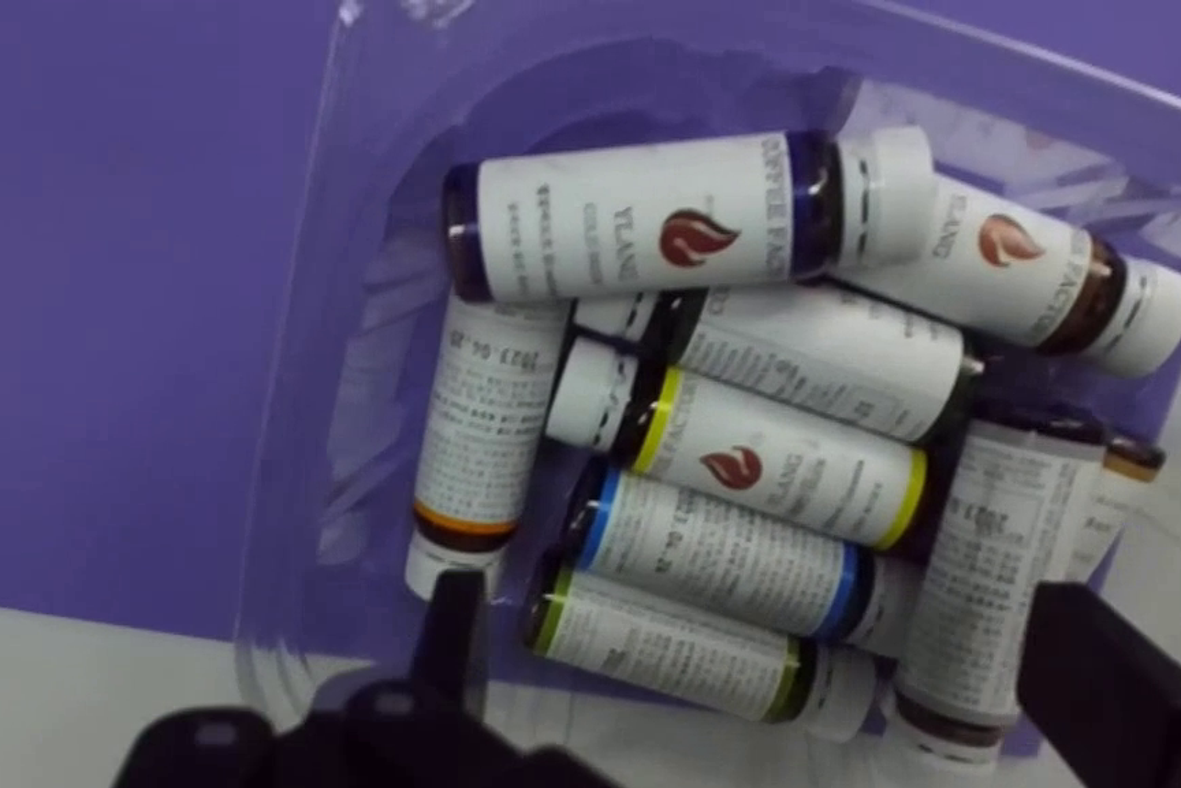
If the picture were reflected across its vertical centre line, is the whitish cap @ (x=1152, y=316) then to the left or right of the bottle @ (x=692, y=654)? -> left
When shrinking the frame from the left edge only, which survives the crop longest, the bottle @ (x=692, y=654) or the whitish cap @ (x=1152, y=316)? -> the whitish cap
If the photo were read like a map with north at the top, which of the bottle @ (x=692, y=654) or the whitish cap @ (x=1152, y=316) would be further south? -> the bottle
